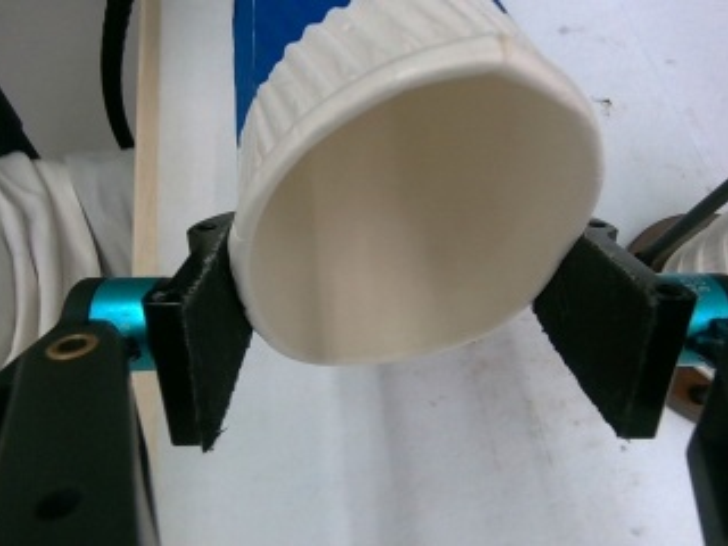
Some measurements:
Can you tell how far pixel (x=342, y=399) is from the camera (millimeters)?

218 mm

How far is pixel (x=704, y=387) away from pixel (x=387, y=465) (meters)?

0.138 m

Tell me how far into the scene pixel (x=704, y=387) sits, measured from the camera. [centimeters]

21.0 cm

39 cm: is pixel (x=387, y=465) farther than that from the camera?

No

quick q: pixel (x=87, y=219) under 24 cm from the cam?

No

